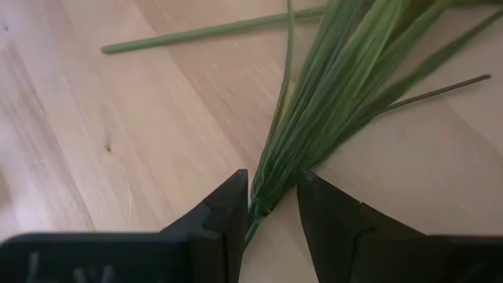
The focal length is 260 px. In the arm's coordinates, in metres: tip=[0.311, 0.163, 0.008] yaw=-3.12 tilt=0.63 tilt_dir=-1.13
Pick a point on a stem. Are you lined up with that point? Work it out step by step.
Stem: pixel (244, 26)
Going straight down, the gripper lands at: (281, 184)
Offset right in the picture ≈ -0.022 m
Offset up in the picture ≈ 0.094 m
Picture right, in the arm's axes = (cos(yaw), sin(yaw)) = (cos(-3.12), sin(-3.12)) = (-1.000, -0.022)
Picture up, in the arm's axes = (-sin(yaw), cos(yaw)) = (0.022, -1.000)
Move = offset right × picture right + offset up × picture up = -0.022 × (-1.000, -0.022) + 0.094 × (0.022, -1.000) = (0.024, -0.094) m
New position = tip + move = (0.311, 0.163) + (0.024, -0.094) = (0.335, 0.069) m
Distance to move = √(0.024² + (-0.094)²) = 0.097 m
Lined up (within 0.02 m)? 0.097 ≥ 0.02, so no
